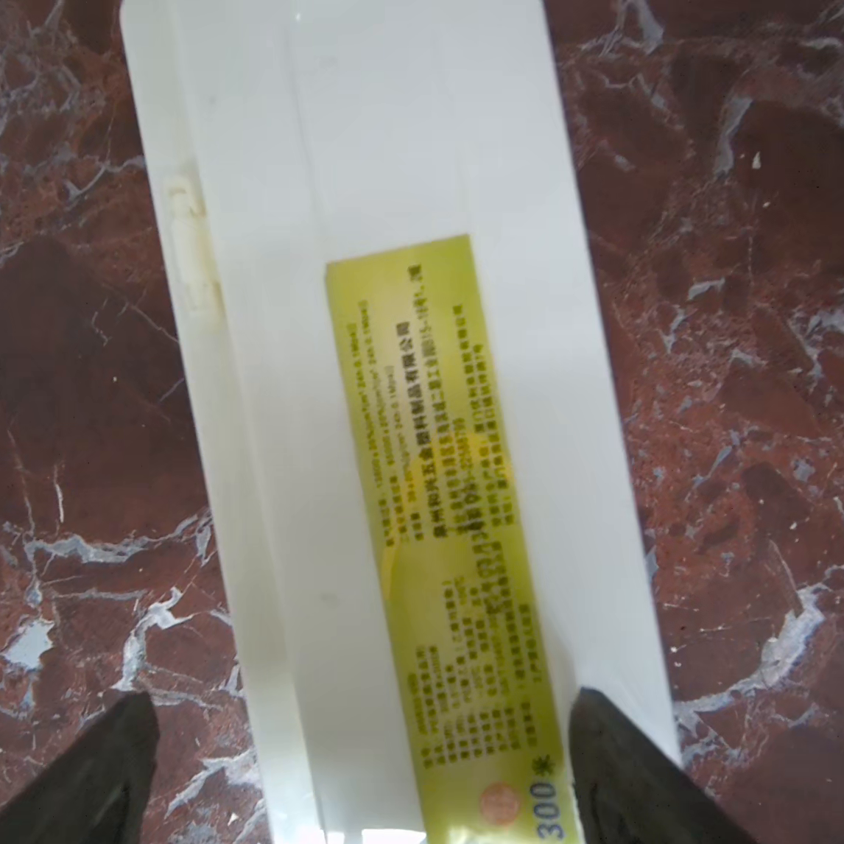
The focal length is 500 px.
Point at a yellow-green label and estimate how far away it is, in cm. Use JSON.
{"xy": [407, 314], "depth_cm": 9.9}
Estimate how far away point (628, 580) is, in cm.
9.9
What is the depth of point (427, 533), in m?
0.100
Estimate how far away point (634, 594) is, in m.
0.099
